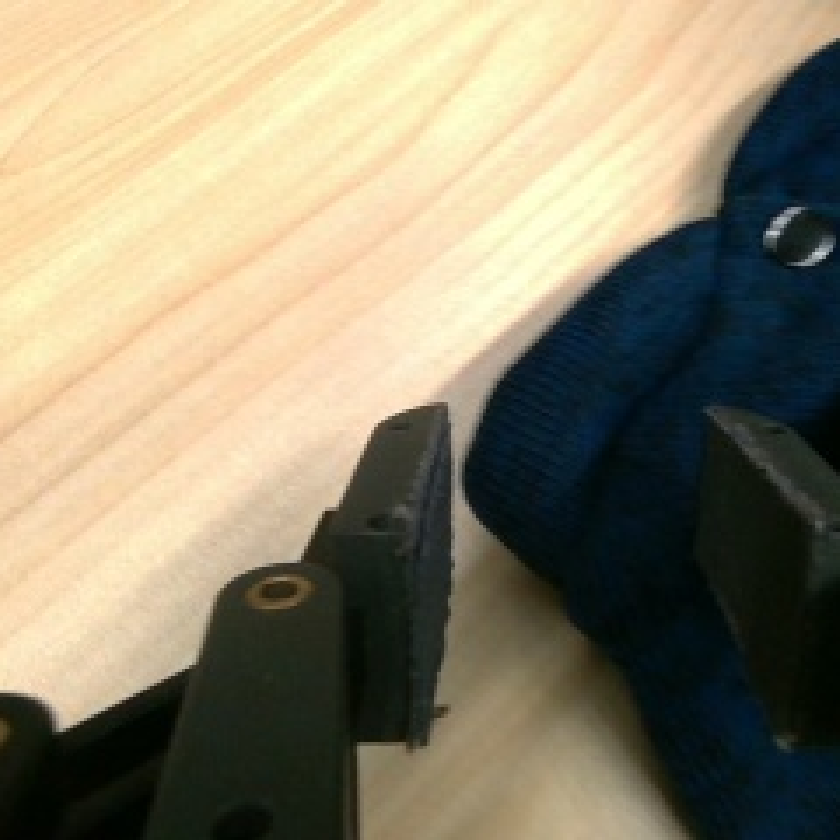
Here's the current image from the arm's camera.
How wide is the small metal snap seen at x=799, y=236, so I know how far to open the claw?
1.3 centimetres
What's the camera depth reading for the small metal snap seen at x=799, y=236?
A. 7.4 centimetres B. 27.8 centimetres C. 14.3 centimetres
C
